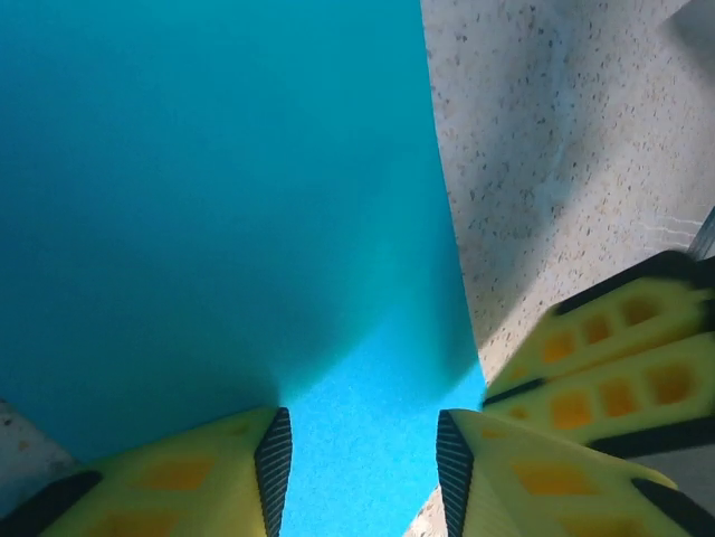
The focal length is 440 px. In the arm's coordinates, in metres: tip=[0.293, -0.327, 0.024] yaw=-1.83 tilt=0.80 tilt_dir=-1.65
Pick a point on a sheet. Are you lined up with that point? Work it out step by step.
Sheet: pixel (223, 201)
Going straight down, the gripper lands at: (321, 399)
Gap right in the picture ≈ -0.019 m
Gap up in the picture ≈ 0.050 m
Picture right, in the arm's axes = (cos(yaw), sin(yaw)) = (cos(-1.83), sin(-1.83)) = (-0.256, -0.967)
Picture up, in the arm's axes = (-sin(yaw), cos(yaw)) = (0.967, -0.256)
Move = gap right * picture right + gap up * picture up = -0.019 * (-0.256, -0.967) + 0.050 * (0.967, -0.256) = (0.053, 0.006) m
Goal = tip + move = (0.293, -0.327) + (0.053, 0.006) = (0.346, -0.321) m
Distance to move = sqrt(0.053^2 + 0.006^2) = 0.053 m
Lined up (within 0.02 m)? 0.053 >= 0.02, so no
